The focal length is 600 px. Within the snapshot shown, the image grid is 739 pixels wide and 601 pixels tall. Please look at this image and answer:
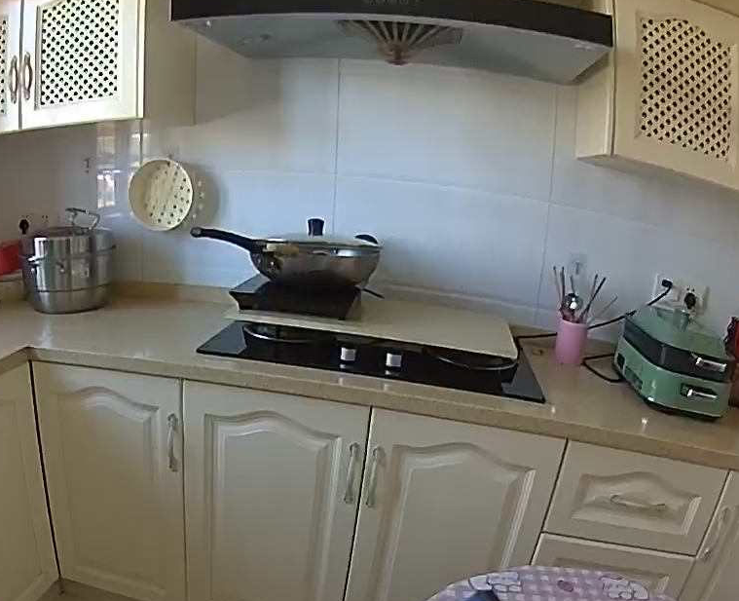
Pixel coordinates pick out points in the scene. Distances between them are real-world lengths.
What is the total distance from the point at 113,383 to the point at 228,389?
0.279 metres

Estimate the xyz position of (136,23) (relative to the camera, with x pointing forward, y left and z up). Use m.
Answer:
(1.328, 0.528, 0.730)

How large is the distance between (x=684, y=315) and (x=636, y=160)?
427 mm

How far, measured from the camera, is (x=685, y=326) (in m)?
1.281

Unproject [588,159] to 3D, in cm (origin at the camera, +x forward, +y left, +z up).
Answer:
(150.3, -59.2, 39.3)

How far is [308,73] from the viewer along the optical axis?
5.349 feet

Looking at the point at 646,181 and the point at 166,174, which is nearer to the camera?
the point at 646,181

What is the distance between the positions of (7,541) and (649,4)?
200.4 cm

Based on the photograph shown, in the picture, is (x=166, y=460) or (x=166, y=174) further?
(x=166, y=174)

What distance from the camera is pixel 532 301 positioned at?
1.664 m

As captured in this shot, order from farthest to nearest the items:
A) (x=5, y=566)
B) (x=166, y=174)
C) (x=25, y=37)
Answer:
(x=166, y=174)
(x=25, y=37)
(x=5, y=566)

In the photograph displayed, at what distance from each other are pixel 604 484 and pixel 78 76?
1.575m

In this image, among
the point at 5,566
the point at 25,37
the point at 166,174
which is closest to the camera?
the point at 5,566

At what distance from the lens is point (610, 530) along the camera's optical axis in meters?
1.162

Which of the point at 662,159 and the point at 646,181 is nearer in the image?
the point at 662,159

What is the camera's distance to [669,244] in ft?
5.170

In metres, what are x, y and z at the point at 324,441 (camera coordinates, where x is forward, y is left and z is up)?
(1.208, 0.090, -0.289)

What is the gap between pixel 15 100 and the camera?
1.406m

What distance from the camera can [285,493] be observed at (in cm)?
124.8

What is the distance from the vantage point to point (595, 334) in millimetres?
1636

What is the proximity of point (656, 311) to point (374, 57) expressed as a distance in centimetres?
98.1

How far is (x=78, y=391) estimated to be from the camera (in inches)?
49.62

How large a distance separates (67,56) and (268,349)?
3.134 feet
